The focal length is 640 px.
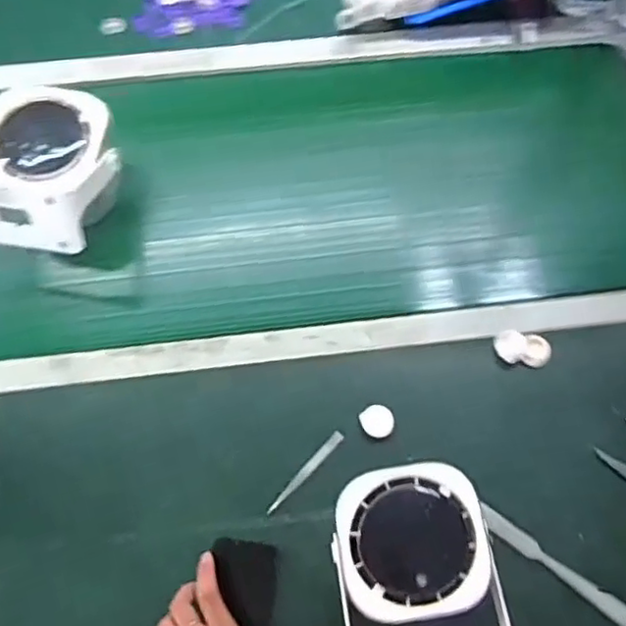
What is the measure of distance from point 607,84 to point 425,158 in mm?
301

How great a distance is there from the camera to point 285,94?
111.0 cm

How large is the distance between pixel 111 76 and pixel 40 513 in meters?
0.627

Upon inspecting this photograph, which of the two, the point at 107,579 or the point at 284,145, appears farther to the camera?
the point at 284,145

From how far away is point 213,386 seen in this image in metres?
0.765

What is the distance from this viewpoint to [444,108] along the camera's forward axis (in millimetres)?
1078

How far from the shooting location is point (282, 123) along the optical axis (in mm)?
1126

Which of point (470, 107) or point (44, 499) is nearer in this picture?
point (44, 499)

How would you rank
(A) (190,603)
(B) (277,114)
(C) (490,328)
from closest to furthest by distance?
1. (A) (190,603)
2. (C) (490,328)
3. (B) (277,114)

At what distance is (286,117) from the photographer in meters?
1.124

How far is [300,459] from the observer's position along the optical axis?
0.772 metres

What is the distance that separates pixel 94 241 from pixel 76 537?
1.368ft

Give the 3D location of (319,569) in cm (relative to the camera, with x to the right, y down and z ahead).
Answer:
(0.7, 29.3, 71.3)

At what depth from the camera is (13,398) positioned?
29.31 inches

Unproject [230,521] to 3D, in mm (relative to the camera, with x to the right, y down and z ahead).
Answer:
(-96, 243, 738)

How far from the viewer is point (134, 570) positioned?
0.704 metres

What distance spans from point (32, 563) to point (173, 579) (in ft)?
0.492

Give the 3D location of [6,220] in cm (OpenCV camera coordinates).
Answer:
(-36.0, -10.7, 79.4)

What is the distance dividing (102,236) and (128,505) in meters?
0.402

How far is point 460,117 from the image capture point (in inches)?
42.25

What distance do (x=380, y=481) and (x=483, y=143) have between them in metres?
0.662

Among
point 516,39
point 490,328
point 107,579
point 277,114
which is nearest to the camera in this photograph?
point 107,579

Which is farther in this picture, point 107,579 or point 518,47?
point 518,47
